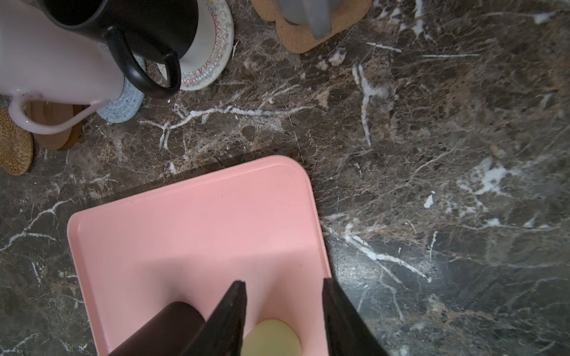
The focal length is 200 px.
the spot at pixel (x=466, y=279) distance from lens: 6.8 inches
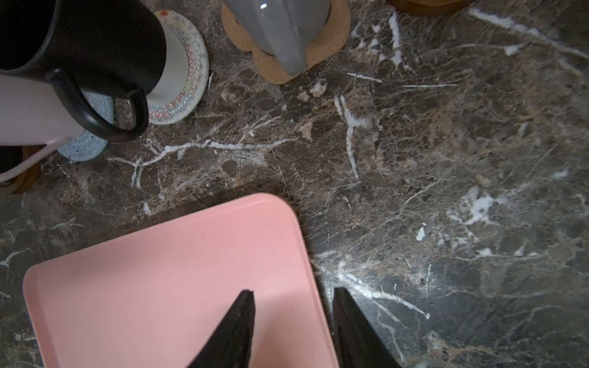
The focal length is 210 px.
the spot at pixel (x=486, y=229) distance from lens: 6.5 inches
